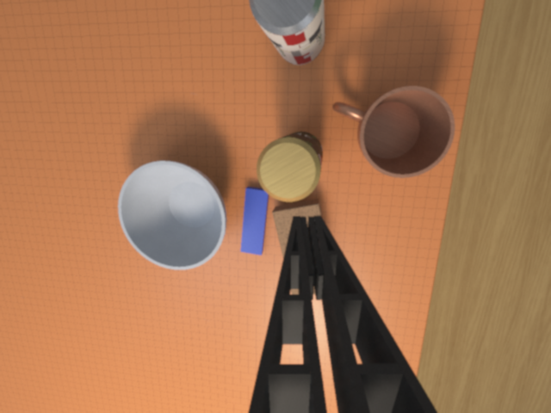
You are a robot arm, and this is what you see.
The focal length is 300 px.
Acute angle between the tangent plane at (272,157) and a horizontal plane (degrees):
0°
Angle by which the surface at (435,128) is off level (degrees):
86°
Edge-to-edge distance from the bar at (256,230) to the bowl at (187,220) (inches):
1.0 inches
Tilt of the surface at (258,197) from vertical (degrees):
90°
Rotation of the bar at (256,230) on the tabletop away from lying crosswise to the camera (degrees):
84°
